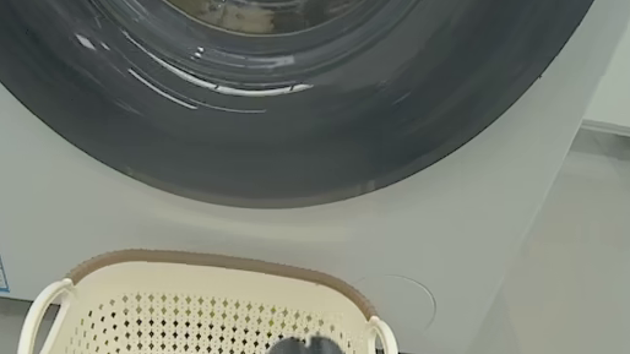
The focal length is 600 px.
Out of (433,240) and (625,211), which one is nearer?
(433,240)

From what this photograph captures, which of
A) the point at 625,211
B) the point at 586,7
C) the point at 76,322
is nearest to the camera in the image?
the point at 586,7

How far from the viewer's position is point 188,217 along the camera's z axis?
562mm

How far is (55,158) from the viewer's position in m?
0.533

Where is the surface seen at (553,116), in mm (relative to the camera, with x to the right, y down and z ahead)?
(193, -47, 498)

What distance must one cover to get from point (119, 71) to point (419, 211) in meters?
0.282

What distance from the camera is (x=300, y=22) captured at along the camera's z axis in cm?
50.8

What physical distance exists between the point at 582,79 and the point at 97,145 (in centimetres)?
38.6

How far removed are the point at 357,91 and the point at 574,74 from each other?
0.554 feet

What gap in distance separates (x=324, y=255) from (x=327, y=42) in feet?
0.662

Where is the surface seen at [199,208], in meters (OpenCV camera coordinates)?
(-0.108, 0.031, 0.556)

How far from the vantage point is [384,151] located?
468 millimetres

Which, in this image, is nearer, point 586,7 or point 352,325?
point 586,7

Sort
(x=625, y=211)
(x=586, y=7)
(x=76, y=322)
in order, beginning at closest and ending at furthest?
(x=586, y=7) → (x=76, y=322) → (x=625, y=211)

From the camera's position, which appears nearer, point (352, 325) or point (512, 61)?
point (512, 61)

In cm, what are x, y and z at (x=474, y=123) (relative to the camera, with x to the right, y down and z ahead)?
(11.7, -3.8, 45.1)

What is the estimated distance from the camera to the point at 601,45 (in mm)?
466

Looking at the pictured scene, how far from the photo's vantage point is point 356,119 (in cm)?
46.6

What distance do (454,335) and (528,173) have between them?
0.682ft

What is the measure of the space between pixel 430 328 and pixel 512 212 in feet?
0.541

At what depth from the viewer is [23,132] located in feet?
1.710

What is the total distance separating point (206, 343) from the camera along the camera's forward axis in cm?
59.7

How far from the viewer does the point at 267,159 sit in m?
0.481
